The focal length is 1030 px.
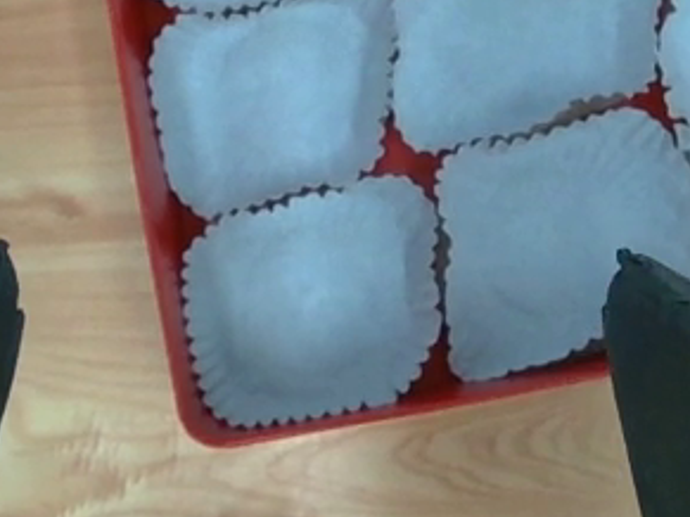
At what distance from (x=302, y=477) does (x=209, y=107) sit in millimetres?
126

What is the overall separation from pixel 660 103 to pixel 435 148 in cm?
7.3

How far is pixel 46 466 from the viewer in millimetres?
352

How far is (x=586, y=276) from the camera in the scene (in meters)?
0.321

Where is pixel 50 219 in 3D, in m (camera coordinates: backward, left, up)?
(-0.351, 0.102, 0.014)

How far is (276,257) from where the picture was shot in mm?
325

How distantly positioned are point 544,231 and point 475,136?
37mm

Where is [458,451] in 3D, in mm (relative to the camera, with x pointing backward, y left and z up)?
(-346, -37, -62)

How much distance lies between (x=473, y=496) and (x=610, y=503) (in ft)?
0.146

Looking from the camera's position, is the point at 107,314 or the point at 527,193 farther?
the point at 107,314

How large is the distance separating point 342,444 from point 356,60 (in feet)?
0.416

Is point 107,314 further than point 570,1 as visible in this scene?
Yes

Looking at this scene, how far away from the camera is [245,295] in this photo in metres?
0.325

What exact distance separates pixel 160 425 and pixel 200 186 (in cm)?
8.3

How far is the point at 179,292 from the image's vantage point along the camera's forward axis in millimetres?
327

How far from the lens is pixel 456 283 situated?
0.325m

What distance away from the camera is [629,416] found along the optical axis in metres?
0.141

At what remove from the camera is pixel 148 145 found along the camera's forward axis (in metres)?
0.320

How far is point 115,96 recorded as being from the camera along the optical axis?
350mm

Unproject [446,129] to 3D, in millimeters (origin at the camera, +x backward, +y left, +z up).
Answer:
(-332, -33, 43)
